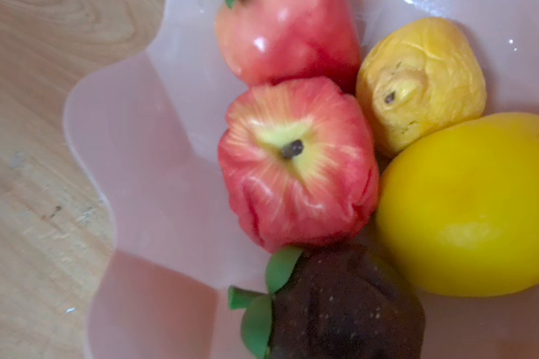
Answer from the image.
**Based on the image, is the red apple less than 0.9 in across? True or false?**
False

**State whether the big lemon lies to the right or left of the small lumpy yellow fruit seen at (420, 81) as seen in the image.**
Right

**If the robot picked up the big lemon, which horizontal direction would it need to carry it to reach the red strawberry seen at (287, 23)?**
Left

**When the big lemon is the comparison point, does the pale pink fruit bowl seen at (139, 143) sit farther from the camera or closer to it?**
Farther

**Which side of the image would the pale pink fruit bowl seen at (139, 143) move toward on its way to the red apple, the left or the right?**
Right

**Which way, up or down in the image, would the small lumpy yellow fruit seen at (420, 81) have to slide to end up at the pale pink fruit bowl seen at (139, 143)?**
Down

